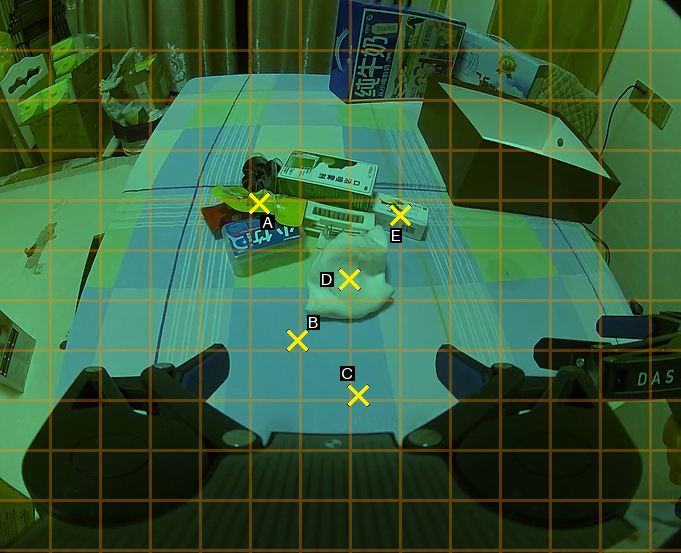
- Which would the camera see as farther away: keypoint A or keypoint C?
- keypoint A
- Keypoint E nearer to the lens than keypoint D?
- no
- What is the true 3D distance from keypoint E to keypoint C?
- 22 cm
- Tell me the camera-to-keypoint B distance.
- 29 cm
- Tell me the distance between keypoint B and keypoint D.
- 8 cm
